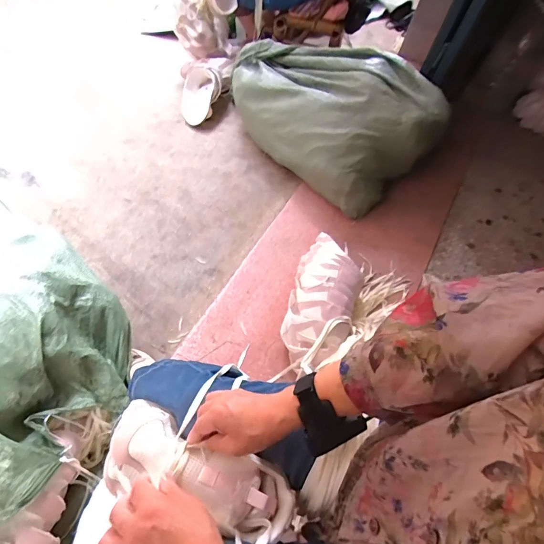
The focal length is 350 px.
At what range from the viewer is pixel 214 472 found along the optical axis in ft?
1.347

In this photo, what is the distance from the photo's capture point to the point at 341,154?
109.7 cm

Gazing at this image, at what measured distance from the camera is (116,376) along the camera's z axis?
0.762 meters

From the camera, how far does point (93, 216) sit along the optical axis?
1153mm

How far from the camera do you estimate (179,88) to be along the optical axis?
1563 millimetres

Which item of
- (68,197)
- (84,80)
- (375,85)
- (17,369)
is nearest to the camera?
(17,369)

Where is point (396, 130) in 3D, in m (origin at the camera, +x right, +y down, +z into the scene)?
(0.365, -0.413, 1.038)

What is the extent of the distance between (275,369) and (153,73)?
1493 mm

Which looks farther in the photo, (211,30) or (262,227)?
(211,30)

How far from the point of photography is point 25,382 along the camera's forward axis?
64.4 cm

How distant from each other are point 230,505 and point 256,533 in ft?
0.190

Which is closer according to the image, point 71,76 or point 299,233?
point 299,233

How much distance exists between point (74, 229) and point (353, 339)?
92.1 centimetres

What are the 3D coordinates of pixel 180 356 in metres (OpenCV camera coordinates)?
(-0.236, 0.218, 0.915)

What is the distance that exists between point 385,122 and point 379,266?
426 mm

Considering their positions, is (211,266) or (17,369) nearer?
(17,369)

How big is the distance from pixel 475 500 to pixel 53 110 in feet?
6.148

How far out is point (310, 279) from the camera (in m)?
0.910

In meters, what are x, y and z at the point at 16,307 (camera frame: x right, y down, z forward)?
(-0.482, 0.066, 0.668)

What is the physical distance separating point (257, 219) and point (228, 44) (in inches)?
38.33

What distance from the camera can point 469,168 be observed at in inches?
53.61

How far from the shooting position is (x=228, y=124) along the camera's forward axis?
4.934ft

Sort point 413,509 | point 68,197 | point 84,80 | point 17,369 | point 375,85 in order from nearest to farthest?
point 413,509 < point 17,369 < point 375,85 < point 68,197 < point 84,80
